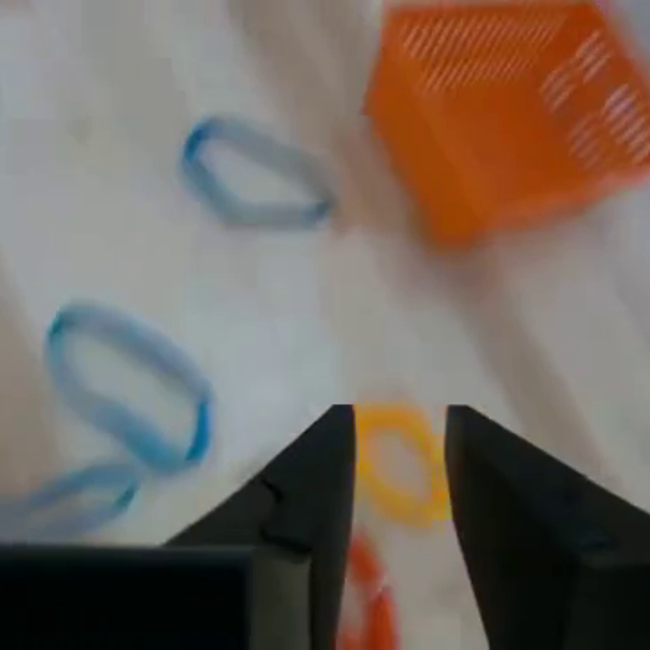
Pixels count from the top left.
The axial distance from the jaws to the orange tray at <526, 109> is 28.4 centimeters.
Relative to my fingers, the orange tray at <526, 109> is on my right.
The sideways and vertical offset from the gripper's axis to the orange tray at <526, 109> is 9.8 centimeters right and 5.6 centimeters up.
